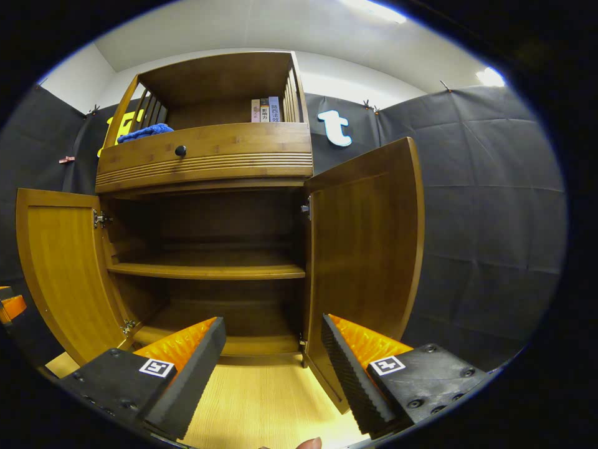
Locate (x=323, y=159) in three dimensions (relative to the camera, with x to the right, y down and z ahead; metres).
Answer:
(0.143, -0.400, 1.042)

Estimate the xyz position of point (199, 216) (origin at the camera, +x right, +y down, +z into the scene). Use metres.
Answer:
(-0.387, -0.040, 0.712)

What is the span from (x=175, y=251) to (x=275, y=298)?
474mm

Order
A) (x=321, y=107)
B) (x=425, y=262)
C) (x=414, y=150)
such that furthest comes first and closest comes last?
(x=321, y=107), (x=425, y=262), (x=414, y=150)

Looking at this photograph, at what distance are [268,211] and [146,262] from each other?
49.4 centimetres

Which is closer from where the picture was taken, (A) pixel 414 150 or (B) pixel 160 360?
(B) pixel 160 360

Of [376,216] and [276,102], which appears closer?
[376,216]

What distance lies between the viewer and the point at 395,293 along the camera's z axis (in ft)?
0.59

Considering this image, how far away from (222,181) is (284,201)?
1.356ft

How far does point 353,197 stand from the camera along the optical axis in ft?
0.86

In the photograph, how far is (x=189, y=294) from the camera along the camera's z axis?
72.4cm

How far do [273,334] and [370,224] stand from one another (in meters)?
0.55

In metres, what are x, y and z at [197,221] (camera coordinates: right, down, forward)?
(-0.398, -0.014, 0.710)

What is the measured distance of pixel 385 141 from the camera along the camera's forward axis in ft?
3.80

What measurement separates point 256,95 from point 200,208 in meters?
0.63

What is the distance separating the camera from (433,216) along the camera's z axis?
0.88m

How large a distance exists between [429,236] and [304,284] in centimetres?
81.3

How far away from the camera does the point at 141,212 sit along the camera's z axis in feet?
1.77

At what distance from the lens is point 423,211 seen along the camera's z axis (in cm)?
15.7

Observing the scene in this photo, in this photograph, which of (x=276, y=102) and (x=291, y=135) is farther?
(x=276, y=102)

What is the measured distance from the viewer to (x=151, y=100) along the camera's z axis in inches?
19.55

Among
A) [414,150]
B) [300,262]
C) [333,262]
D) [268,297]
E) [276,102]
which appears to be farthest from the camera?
[268,297]

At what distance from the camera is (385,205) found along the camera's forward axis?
0.20 metres
